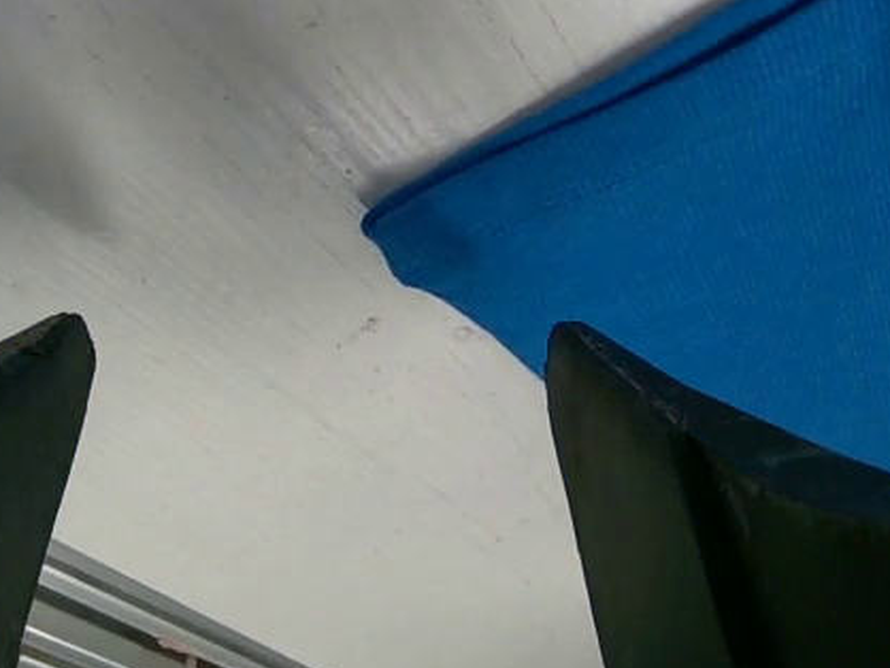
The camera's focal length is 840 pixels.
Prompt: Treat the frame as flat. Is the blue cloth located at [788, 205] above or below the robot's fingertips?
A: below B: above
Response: B

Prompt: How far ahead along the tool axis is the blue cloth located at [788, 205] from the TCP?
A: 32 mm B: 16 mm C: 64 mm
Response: A

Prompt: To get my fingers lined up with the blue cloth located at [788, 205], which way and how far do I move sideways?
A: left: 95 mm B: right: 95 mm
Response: B

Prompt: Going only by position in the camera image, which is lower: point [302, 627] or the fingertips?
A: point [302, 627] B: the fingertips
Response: A

